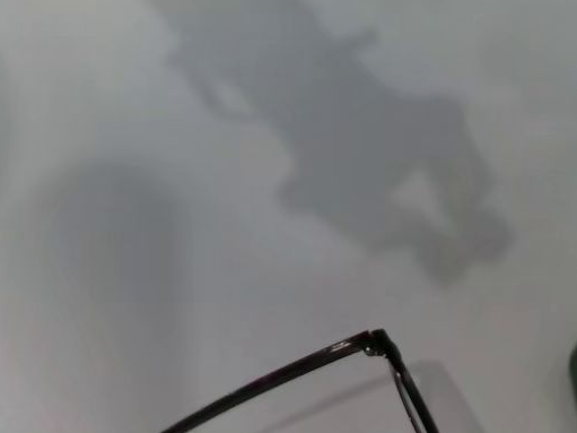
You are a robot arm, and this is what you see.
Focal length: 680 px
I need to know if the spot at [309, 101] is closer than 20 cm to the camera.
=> No.
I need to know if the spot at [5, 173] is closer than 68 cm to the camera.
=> Yes.
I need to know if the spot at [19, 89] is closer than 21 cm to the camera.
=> No.
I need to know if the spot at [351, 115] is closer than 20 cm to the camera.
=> No.
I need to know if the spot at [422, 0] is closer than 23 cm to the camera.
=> No.
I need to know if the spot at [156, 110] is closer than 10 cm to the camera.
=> No.
